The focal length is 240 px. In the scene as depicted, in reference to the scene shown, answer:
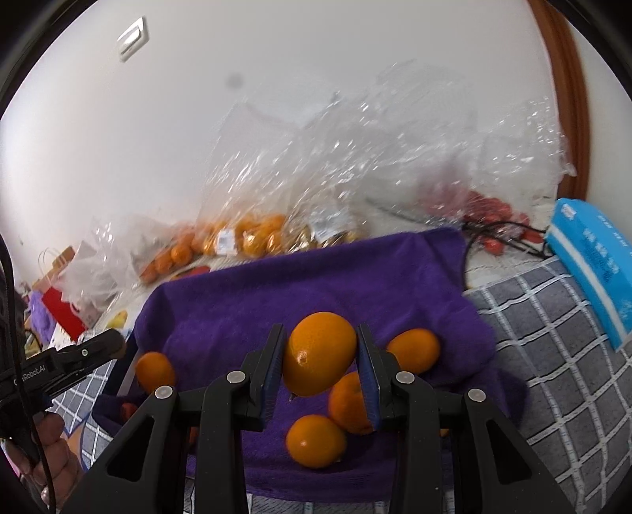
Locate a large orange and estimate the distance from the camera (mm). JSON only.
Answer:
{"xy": [319, 358], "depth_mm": 98}

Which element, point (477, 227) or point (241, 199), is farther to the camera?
point (241, 199)

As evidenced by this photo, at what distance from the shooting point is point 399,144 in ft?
0.65

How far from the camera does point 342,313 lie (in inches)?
8.26

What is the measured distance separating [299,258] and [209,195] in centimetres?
20.9

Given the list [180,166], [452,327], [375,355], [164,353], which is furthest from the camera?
[180,166]

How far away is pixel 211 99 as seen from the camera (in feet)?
0.98

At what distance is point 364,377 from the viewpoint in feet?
0.30

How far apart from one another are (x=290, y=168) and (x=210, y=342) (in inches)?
9.44

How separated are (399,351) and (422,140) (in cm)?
17.5

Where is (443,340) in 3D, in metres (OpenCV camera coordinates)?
(0.081, 0.047, 0.142)

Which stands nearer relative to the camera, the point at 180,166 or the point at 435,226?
the point at 435,226

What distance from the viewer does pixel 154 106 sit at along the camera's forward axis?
298mm

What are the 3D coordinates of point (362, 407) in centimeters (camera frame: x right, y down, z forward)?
(2.3, 7.5, 11.6)

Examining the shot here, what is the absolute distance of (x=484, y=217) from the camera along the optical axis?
0.23m

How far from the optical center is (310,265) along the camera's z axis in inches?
9.90

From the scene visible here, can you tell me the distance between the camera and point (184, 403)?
0.211 ft

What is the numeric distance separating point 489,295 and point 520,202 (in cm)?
17.9
